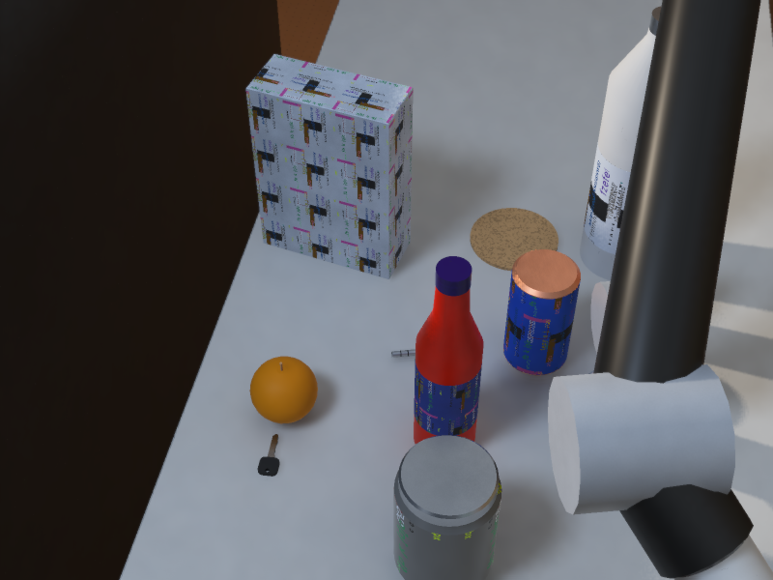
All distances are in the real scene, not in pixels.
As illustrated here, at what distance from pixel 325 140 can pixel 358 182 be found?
56 mm

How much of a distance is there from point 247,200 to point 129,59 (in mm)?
729

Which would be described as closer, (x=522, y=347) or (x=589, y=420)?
(x=589, y=420)

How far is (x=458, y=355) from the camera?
0.967 metres

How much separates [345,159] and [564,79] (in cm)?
47.5

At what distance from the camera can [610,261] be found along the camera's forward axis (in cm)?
121.8

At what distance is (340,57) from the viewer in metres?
1.531

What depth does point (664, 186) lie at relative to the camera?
2.060ft

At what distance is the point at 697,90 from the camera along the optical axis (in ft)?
2.105

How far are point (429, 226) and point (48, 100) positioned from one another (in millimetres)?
463

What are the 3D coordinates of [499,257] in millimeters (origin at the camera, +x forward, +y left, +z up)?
(1257, -126, 36)

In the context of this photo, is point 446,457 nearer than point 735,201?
Yes

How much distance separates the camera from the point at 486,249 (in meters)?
1.265

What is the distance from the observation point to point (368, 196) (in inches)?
45.73

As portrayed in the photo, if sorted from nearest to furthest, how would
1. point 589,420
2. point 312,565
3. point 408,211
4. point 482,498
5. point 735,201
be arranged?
point 589,420
point 482,498
point 312,565
point 408,211
point 735,201

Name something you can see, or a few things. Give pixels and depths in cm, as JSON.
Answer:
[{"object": "jar", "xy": [445, 510], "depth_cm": 88.7}, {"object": "bottle", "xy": [448, 358], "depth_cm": 96.7}]

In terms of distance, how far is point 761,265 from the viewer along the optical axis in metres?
1.253

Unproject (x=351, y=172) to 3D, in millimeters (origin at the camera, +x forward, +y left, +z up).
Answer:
(1147, 36, 120)
